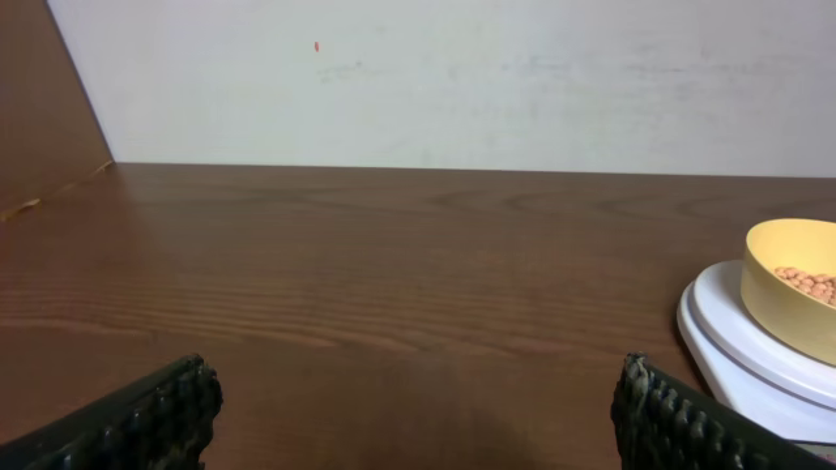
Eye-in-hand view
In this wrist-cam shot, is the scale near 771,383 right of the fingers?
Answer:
yes
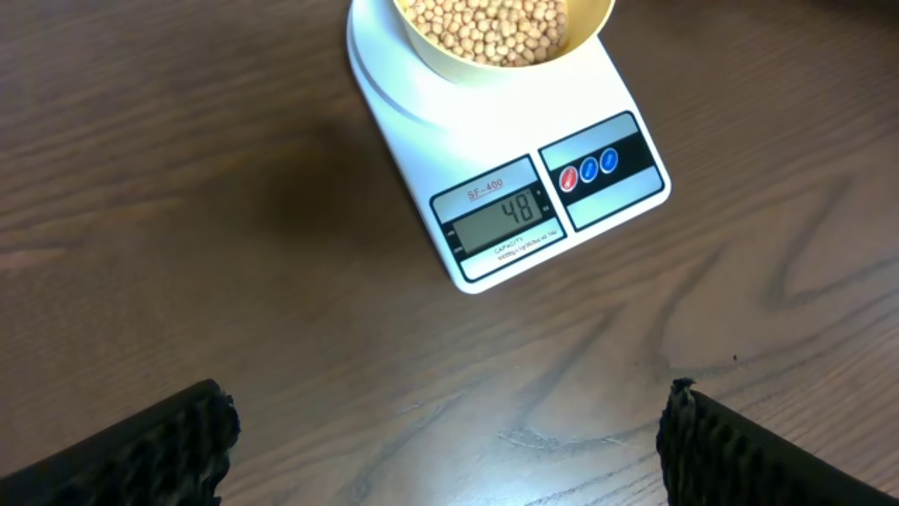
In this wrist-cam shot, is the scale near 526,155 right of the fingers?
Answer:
yes
